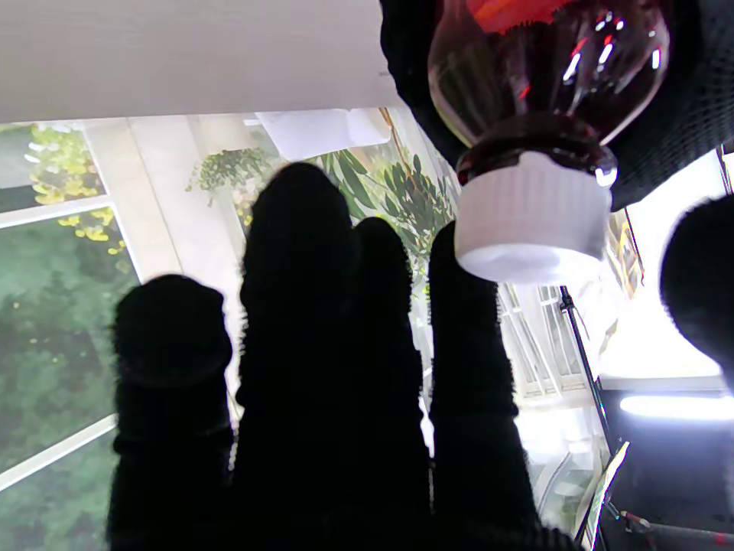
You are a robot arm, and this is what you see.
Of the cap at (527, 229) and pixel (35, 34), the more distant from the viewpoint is pixel (35, 34).
